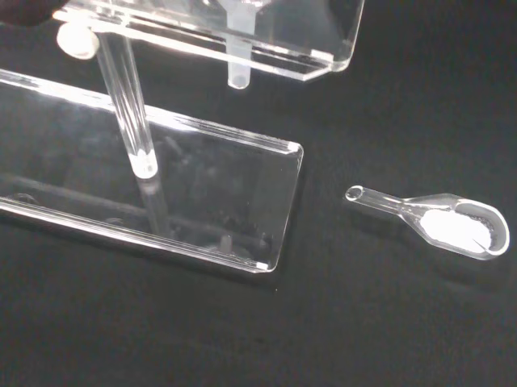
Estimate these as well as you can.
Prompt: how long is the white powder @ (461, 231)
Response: about 4.6 cm

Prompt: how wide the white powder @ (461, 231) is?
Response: about 2.1 cm

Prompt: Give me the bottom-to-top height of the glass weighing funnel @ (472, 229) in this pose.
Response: about 2.6 cm

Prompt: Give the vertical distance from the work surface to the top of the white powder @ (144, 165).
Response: about 3.2 cm

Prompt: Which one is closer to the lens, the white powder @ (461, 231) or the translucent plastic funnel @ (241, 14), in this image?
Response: the translucent plastic funnel

